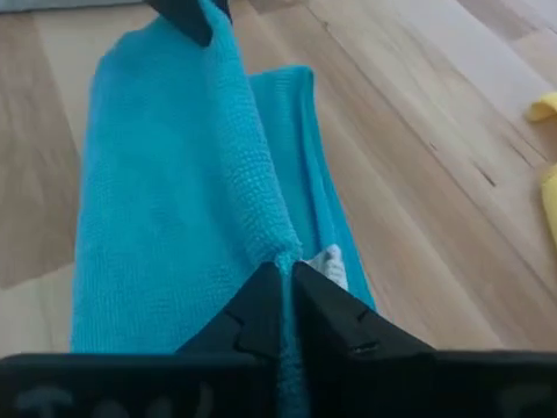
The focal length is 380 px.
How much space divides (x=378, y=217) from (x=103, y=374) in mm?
161

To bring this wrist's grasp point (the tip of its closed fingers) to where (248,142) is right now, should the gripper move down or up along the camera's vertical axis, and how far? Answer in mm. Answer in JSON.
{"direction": "up", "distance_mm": 40}

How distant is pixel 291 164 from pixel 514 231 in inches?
4.30

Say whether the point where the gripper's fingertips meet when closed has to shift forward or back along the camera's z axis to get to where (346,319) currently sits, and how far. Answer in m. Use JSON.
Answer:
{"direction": "back", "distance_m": 0.038}

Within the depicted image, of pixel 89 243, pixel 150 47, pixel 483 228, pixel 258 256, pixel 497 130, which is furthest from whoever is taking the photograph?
pixel 497 130

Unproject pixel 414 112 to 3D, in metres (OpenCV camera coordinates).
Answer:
(0.075, -0.054, 0.216)

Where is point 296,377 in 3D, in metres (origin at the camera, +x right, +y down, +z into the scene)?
(0.004, 0.038, 0.084)

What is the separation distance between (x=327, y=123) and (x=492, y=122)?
0.092 metres

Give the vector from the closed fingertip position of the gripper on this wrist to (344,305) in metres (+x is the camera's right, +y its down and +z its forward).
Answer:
(0.012, 0.000, -0.032)

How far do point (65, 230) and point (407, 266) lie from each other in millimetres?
153

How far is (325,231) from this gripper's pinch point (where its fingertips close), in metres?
0.054

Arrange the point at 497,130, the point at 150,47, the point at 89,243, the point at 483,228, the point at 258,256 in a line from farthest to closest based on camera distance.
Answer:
the point at 497,130, the point at 483,228, the point at 150,47, the point at 89,243, the point at 258,256

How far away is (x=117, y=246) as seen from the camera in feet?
0.422

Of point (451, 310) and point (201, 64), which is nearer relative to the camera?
point (201, 64)

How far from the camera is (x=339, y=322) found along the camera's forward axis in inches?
2.75

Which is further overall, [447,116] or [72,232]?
[447,116]

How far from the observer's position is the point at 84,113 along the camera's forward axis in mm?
192

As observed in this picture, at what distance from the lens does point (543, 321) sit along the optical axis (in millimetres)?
166

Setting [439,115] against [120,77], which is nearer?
[120,77]

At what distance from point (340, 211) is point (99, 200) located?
0.341 feet

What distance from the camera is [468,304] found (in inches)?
6.53

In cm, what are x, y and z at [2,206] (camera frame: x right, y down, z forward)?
(-12.7, -0.1, 16.3)

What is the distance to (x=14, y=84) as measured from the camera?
0.197m

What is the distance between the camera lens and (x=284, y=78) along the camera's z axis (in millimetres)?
195

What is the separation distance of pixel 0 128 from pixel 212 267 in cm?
14.9

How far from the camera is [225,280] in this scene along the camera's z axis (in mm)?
119

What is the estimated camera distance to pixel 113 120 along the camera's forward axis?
0.486ft
